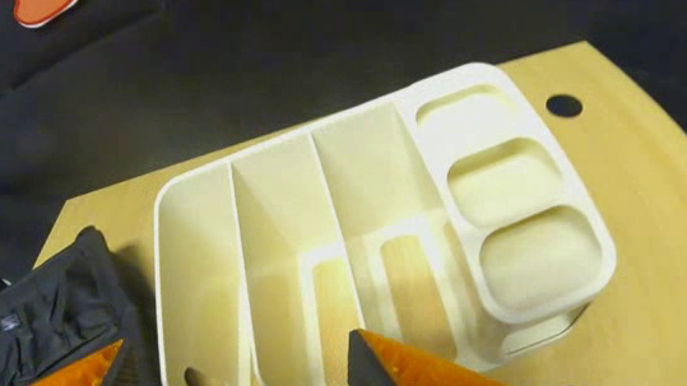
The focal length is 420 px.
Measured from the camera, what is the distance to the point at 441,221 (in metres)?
0.454

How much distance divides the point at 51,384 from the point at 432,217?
1.371ft

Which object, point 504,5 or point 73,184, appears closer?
point 504,5

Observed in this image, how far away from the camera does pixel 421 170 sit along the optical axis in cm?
37.3

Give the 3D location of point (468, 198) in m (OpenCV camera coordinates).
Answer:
(0.092, 0.005, 0.290)

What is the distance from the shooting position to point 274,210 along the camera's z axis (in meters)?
0.425

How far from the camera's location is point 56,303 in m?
0.419

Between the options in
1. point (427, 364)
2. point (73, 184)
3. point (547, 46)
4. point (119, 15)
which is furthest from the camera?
point (73, 184)

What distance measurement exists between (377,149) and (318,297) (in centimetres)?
18.9

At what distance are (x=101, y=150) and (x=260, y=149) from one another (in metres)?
0.461

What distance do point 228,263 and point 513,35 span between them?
21.83 inches

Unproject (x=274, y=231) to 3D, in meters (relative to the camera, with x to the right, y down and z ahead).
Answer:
(-0.074, 0.047, 0.441)

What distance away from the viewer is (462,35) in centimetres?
55.2

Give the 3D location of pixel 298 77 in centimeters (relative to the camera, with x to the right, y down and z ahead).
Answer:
(-6.0, -19.3, 58.1)

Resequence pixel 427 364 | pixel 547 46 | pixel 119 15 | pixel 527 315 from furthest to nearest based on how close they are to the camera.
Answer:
pixel 547 46 > pixel 119 15 > pixel 527 315 > pixel 427 364

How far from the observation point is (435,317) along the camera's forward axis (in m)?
0.385

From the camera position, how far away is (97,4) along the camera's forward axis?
0.390 metres

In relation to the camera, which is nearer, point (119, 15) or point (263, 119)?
point (119, 15)

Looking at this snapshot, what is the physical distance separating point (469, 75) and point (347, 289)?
0.270 metres

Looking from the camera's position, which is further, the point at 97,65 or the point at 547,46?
the point at 547,46

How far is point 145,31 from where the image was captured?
450 millimetres

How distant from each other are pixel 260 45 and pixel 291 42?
0.138 ft

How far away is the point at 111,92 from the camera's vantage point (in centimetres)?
53.3
